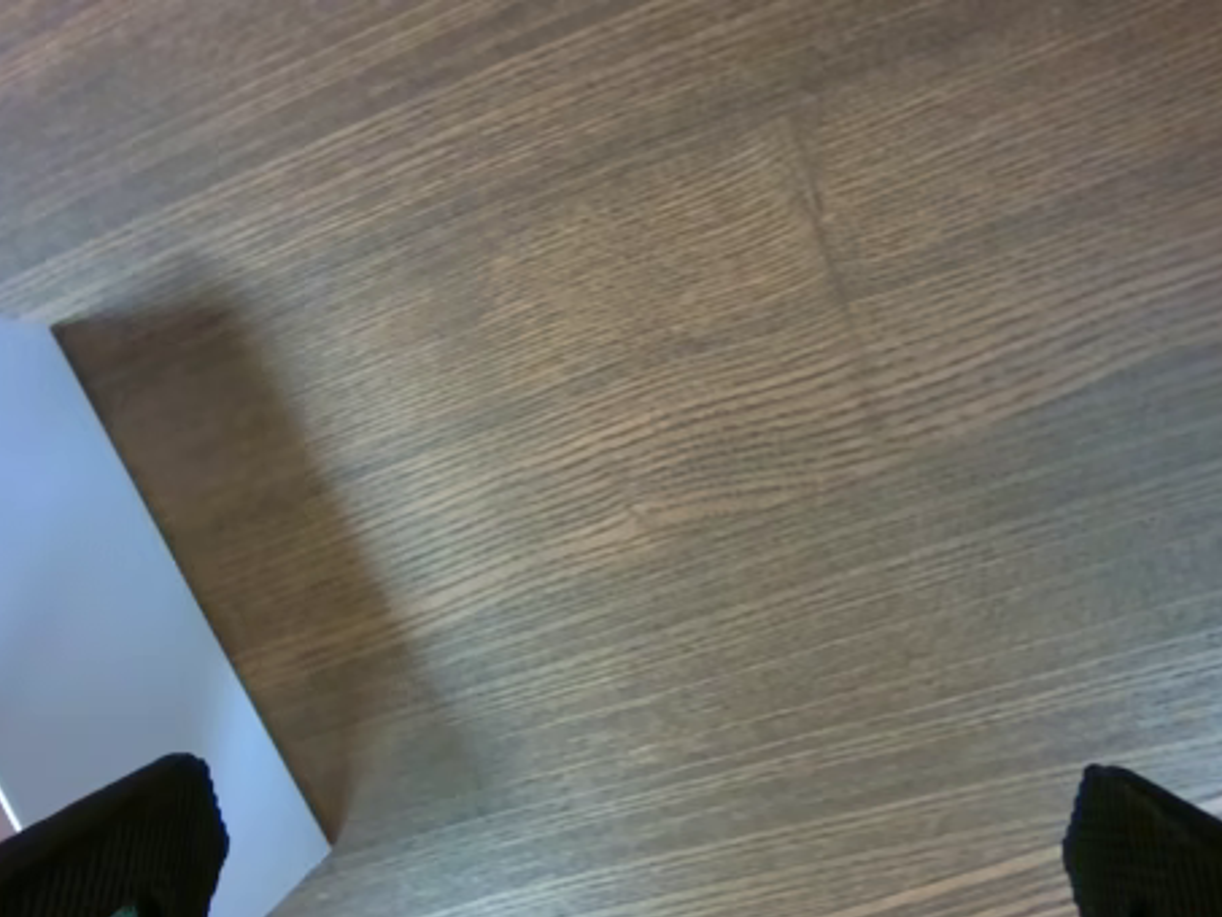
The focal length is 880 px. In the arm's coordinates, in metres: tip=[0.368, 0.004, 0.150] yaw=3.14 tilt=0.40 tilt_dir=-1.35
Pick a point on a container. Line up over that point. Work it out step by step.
Container: pixel (4, 543)
Spot straight below the gripper: (696, 582)
Error right in the image ≈ -0.174 m
Error up in the image ≈ 0.015 m
Image right, in the arm's axes = (cos(yaw), sin(yaw)) = (cos(3.14), sin(3.14)) = (-1.000, 0.002)
Image up, in the arm's axes = (-sin(yaw), cos(yaw)) = (-0.002, -1.000)
Move = error right * image right + error up * image up = -0.174 * (-1.000, 0.002) + 0.015 * (-0.002, -1.000) = (0.174, -0.015) m
Target = tip + move = (0.368, 0.004) + (0.174, -0.015) = (0.542, -0.011) m
Distance to move = sqrt(0.174^2 + (-0.015)^2) = 0.175 m
Lined up before the move (within 0.02 m)? 0.175 >= 0.02, so no
